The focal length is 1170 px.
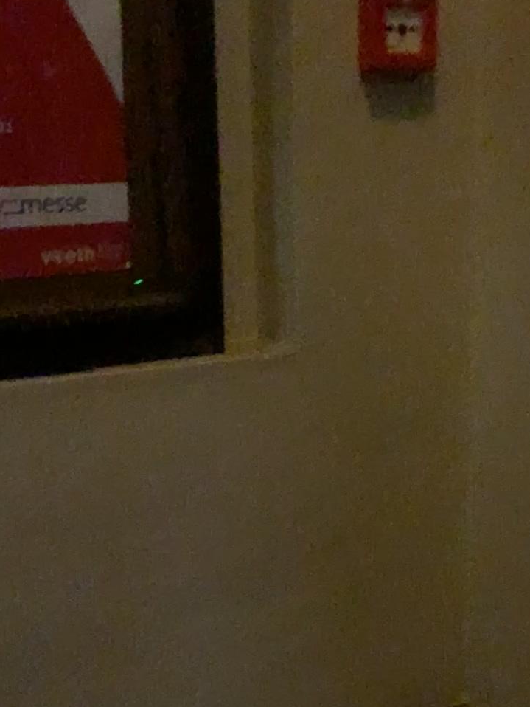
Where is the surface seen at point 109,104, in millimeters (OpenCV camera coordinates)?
(-252, -401, 1906)

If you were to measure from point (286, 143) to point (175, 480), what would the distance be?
0.60 meters

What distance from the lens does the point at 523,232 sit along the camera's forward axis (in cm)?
207

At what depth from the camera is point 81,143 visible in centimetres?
189

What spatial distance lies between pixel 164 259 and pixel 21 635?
64cm

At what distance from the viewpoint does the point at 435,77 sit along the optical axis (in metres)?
2.05

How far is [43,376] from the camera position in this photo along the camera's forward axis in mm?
1808

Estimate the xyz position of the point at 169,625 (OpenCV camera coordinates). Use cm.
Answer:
(-16, 46, 196)

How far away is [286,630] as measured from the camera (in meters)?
2.08

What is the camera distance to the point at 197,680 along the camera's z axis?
2.00m

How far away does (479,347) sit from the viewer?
2.14m

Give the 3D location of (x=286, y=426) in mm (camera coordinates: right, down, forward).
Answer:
(36, 125, 2011)

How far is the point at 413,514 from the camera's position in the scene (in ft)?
7.14

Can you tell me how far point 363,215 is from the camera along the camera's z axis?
2.02 meters
